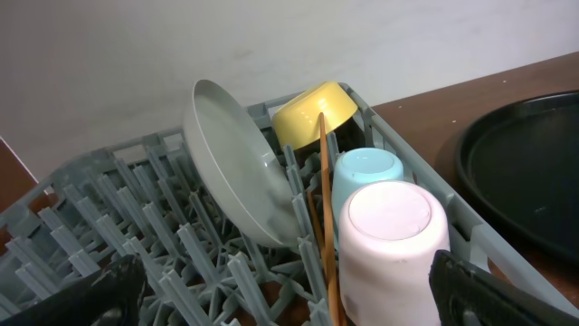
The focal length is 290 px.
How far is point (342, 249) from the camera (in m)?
0.17
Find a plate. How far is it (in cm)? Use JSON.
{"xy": [242, 173], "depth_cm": 32.6}
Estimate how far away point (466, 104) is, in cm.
52.5
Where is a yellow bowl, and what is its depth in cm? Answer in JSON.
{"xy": [324, 99], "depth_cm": 35.1}
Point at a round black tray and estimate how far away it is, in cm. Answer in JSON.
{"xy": [517, 152], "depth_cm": 37.0}
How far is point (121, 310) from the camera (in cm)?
8.3
